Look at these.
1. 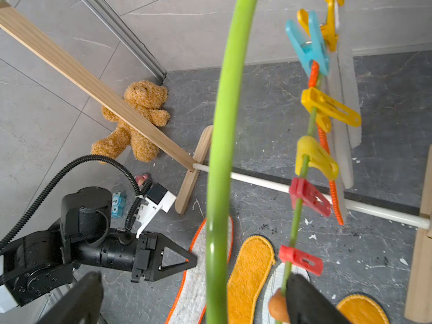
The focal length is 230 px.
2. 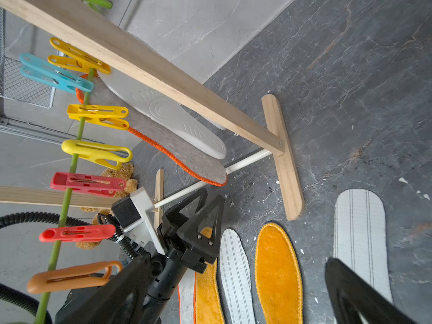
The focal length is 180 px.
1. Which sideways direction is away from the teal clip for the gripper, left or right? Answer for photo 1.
left
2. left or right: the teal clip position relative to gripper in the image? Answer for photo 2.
left
